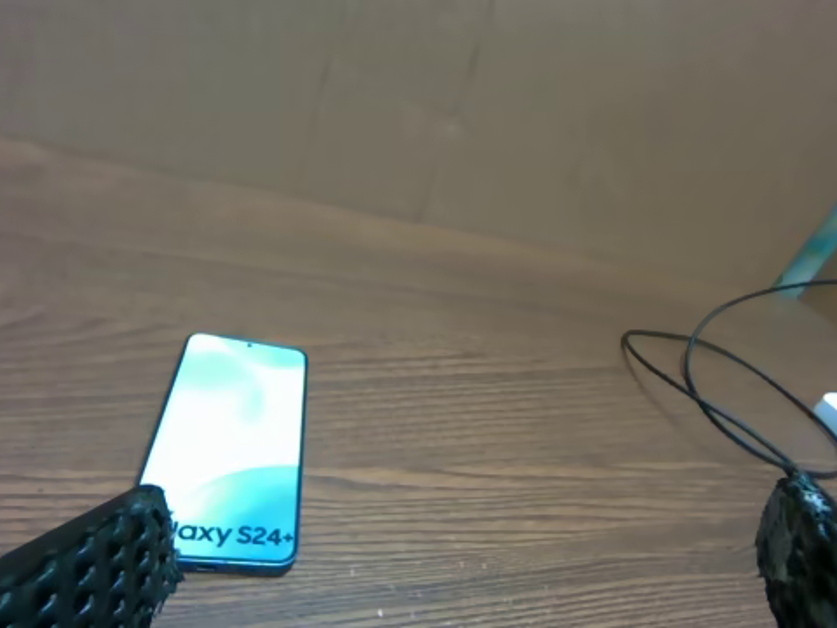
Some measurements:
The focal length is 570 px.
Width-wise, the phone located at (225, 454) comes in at 73 mm.
